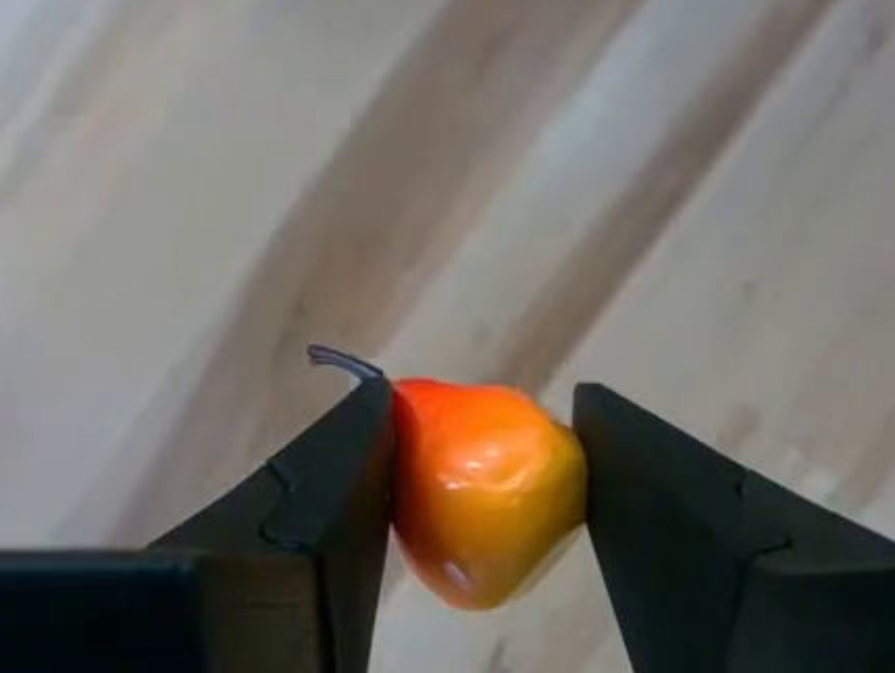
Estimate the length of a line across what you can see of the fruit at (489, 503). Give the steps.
Real span ≈ 3.1 cm
Edge pixels: (488, 387), (491, 608)
Apparent span = √((491 - 488)² + (608 - 387)²) = 221 px
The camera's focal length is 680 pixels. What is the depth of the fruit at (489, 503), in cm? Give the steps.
Depth = focal length × real span / apparent span = 680 × 3.1 / 221 = 9.5 cm
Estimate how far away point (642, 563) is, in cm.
7.9
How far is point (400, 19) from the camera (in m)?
0.187
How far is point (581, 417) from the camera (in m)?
0.098
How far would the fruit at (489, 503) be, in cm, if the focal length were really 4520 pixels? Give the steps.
Depth = focal length × real span / apparent span = 4520 × 3.1 / 221 = 63.4 cm
